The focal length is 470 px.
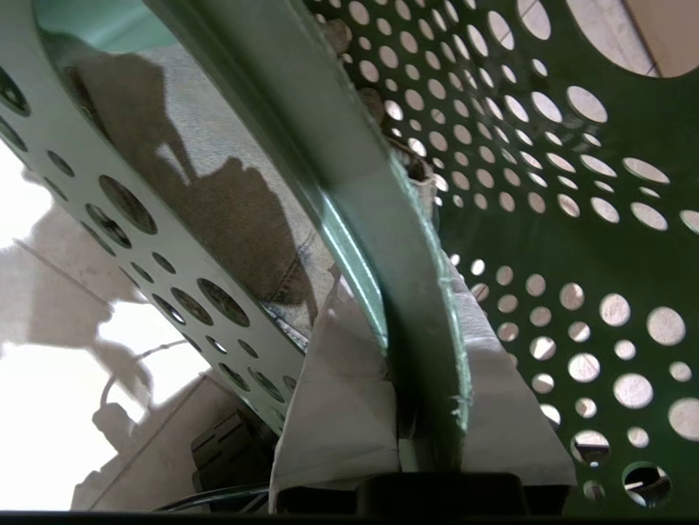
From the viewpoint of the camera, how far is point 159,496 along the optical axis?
1.595 ft

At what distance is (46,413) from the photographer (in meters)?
0.445

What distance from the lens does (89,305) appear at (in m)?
0.456

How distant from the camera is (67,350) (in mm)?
452

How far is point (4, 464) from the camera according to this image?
43.0cm

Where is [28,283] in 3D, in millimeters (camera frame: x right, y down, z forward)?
(-295, 19, 432)

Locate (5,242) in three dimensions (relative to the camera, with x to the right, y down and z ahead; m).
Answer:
(-0.305, -0.018, 0.417)

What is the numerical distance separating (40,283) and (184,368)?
15.8 centimetres

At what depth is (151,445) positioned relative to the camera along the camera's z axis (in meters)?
0.486

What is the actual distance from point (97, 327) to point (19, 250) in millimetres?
98

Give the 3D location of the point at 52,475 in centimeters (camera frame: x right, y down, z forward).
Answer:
(-28.5, 20.3, 44.7)

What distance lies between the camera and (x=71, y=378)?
45.4cm

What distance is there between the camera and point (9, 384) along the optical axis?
430mm

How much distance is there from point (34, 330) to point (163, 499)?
214 mm

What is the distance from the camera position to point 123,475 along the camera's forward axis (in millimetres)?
474

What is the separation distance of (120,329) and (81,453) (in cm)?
12.5
